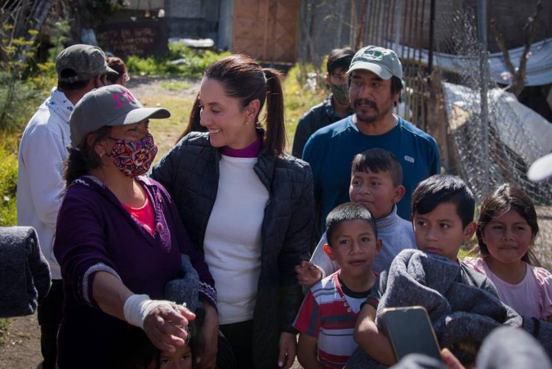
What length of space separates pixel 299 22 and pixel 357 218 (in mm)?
18670

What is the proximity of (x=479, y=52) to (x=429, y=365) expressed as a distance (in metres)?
5.41

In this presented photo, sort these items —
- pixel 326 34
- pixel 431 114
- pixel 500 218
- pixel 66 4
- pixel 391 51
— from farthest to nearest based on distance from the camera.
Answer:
pixel 326 34
pixel 66 4
pixel 431 114
pixel 391 51
pixel 500 218

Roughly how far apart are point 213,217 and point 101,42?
16.5 m

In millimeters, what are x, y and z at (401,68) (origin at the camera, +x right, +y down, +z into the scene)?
(681, -629, 3531)

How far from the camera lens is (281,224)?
9.23 feet

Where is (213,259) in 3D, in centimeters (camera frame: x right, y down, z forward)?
(-27, 32, 282)

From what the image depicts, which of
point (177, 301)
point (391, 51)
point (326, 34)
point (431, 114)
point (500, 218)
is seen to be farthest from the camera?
point (326, 34)

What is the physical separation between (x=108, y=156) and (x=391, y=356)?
50.1 inches

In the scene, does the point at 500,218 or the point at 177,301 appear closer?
the point at 177,301

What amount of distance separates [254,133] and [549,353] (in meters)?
1.50

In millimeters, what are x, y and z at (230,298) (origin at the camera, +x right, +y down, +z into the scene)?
(-196, 494, 2834)

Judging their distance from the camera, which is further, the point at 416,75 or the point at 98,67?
the point at 416,75

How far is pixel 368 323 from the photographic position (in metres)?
2.31

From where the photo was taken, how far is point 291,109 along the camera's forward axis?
1297 centimetres

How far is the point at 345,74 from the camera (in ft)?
15.0

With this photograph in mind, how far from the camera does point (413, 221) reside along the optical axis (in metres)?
2.77

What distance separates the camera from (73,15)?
15914 millimetres

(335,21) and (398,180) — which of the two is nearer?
(398,180)

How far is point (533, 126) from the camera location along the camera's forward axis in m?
10.0

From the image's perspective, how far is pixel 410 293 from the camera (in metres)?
2.20

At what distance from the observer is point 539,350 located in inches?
36.4

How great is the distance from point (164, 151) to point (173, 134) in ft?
3.54
